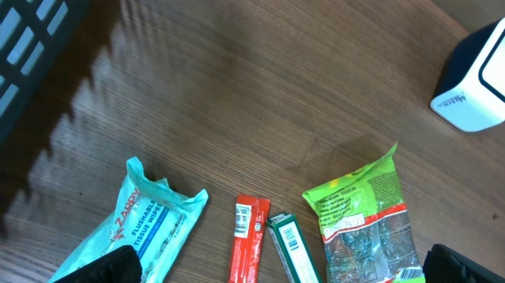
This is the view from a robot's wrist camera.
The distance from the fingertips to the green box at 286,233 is 18.7 centimetres.
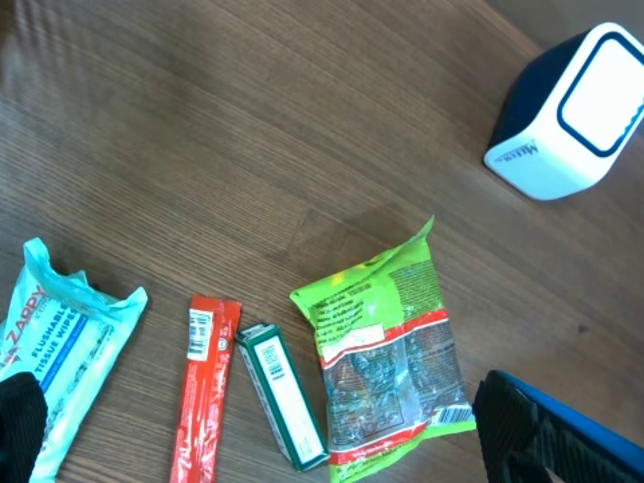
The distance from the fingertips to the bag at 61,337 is 18.5 centimetres.
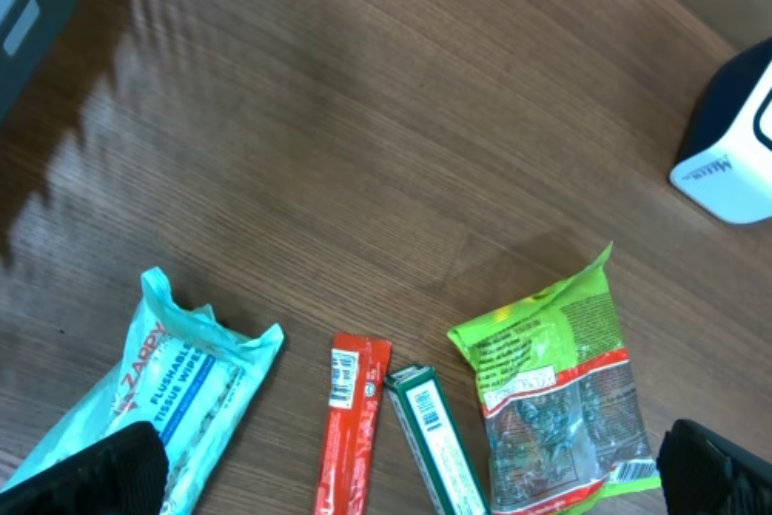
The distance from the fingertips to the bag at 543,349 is 22.4 centimetres.
